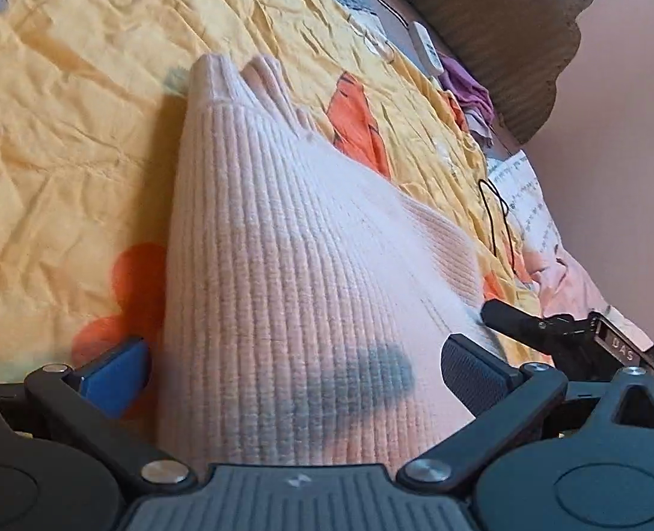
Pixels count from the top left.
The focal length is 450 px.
Question: Say which is nearer to the lens: the point at (469, 33) or the point at (39, 285).
Answer: The point at (39, 285)

Question: Is the point at (283, 444) nearer to the camera than the point at (426, 45), or the other way round?
Answer: The point at (283, 444)

Question: Does the gap between the lens and the point at (15, 157) exceed 60 mm? Answer yes or no.
Answer: Yes

Question: Tell me: the point at (358, 147) or the point at (296, 434), which is nearer the camera?
Answer: The point at (296, 434)

Question: Checking: how far is the point at (426, 45) from the point at (283, 444)? Measure in millimeters.
Answer: 1089 mm

